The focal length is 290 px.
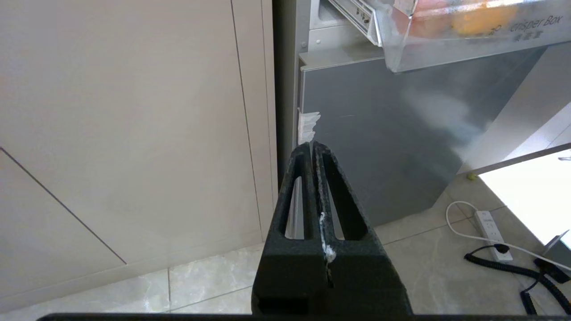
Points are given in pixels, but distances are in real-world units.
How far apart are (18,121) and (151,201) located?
32.7 centimetres

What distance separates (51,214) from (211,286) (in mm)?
553

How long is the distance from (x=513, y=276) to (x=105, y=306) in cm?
143.1

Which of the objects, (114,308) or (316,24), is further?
(114,308)

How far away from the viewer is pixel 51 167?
0.565m

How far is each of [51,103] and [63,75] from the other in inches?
2.40

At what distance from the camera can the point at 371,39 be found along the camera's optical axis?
1.358 feet

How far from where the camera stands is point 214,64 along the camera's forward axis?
0.523 m

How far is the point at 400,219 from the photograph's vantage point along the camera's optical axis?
3.897ft

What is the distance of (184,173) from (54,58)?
345 mm

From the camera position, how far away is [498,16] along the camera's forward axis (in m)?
0.373

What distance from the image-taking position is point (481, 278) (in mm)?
1021

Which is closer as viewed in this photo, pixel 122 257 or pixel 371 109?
pixel 371 109

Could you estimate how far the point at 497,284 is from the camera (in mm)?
1004

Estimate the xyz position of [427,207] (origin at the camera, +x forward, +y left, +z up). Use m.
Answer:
(1.179, -0.582, -0.178)

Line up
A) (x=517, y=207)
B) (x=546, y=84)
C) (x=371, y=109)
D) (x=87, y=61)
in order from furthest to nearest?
(x=517, y=207) > (x=546, y=84) > (x=371, y=109) > (x=87, y=61)

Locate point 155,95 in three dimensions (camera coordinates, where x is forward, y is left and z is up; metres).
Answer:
(0.528, 0.242, 0.126)

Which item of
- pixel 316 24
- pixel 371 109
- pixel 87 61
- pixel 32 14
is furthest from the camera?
pixel 371 109

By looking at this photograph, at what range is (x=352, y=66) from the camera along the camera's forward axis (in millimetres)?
523

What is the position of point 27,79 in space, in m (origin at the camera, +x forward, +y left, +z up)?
(0.439, 0.401, 0.131)

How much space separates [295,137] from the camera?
644mm

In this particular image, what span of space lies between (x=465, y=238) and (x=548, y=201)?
1.549ft

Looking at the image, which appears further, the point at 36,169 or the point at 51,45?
the point at 36,169
